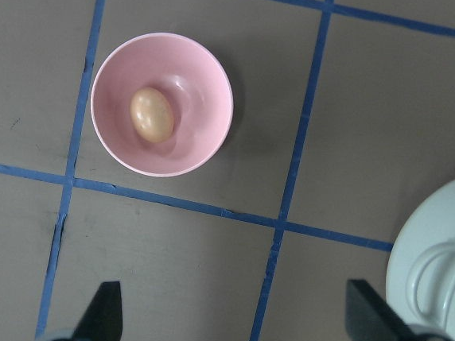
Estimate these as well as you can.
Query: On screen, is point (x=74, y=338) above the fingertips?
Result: No
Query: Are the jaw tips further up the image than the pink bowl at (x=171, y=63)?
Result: No
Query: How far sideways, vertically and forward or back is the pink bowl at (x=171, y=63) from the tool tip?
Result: Left 4.5 centimetres; up 13.0 centimetres; forward 23.5 centimetres
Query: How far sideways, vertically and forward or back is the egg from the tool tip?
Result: Left 6.3 centimetres; up 7.8 centimetres; forward 21.6 centimetres
